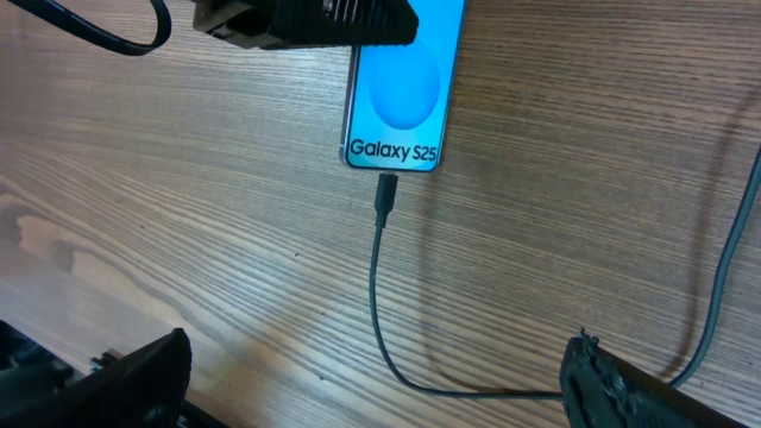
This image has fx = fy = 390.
fingertip-to-phone lateral offset ... right by 1.4 centimetres
the phone offset from the fingertips along pointing direction ... 18.8 centimetres
Aim at the phone image vertical direction ... up
